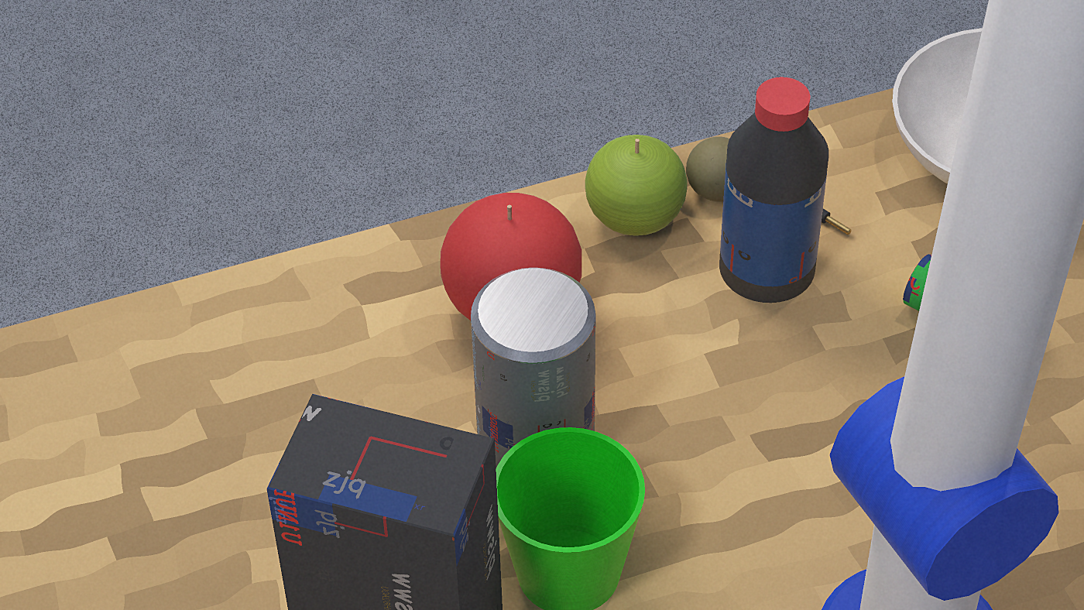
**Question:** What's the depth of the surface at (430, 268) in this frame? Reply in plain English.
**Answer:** Close to 1.39 meters.

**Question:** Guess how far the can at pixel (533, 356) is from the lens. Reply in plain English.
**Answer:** Maybe 1.19 meters.

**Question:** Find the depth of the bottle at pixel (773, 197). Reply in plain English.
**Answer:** Estimated at 1.30 meters.

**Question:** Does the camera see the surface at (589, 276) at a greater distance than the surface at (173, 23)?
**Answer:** no

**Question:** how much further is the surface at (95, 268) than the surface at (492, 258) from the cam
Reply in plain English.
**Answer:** That's about 1.36 meters.

